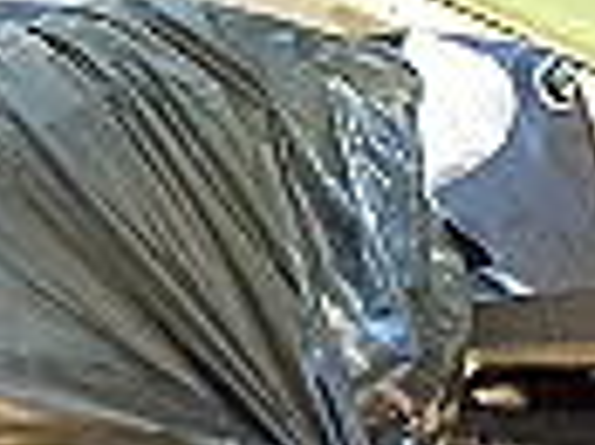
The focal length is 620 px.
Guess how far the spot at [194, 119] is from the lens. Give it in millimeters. ~153 mm
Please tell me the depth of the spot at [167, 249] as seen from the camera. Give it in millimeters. ~133 mm
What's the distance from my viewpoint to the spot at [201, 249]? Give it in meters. ~0.135 m
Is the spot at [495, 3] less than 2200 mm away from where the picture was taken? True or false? true
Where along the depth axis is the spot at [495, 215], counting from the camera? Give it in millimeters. ~595 mm
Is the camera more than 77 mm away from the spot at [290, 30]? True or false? true
